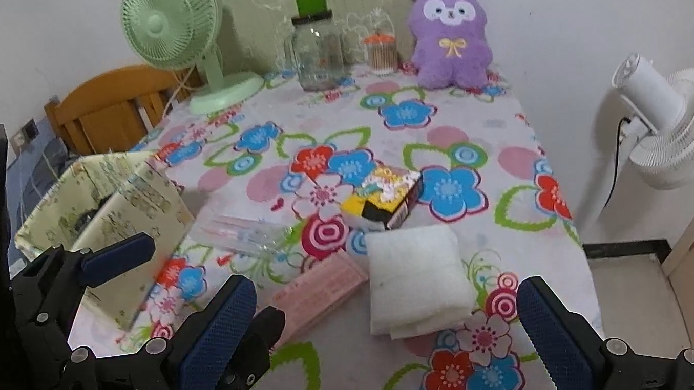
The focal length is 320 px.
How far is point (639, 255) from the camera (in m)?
0.99
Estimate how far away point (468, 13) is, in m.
0.47
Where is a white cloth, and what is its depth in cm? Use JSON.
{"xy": [423, 291], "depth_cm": 20.6}
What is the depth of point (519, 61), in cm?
59.6
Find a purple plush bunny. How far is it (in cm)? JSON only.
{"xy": [445, 21], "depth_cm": 46.8}
